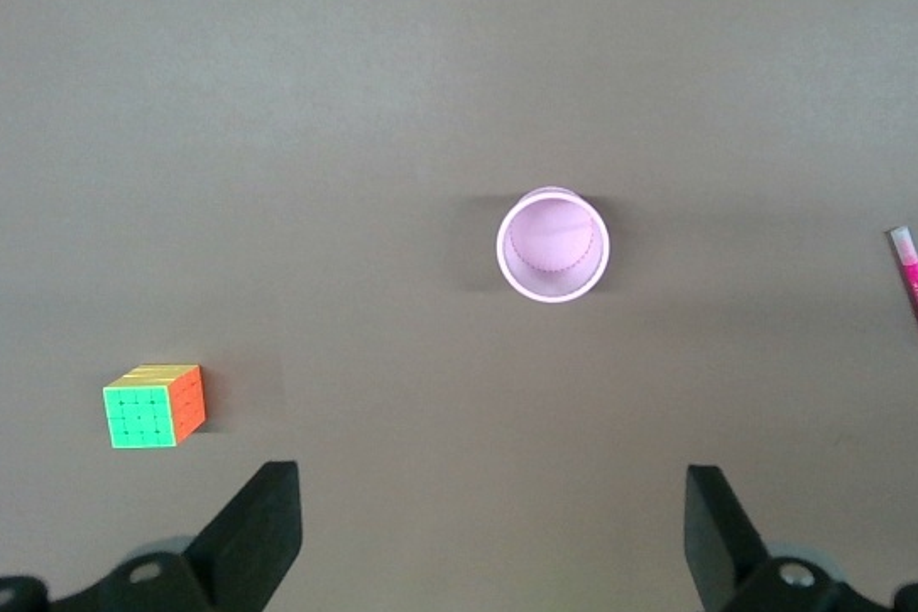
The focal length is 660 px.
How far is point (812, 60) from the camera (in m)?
0.594
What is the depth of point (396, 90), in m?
0.600
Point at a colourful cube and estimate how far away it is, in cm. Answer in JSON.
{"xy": [154, 408], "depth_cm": 59.3}
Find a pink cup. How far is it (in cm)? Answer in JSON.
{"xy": [553, 235], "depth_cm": 62.0}
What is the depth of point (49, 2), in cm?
58.6
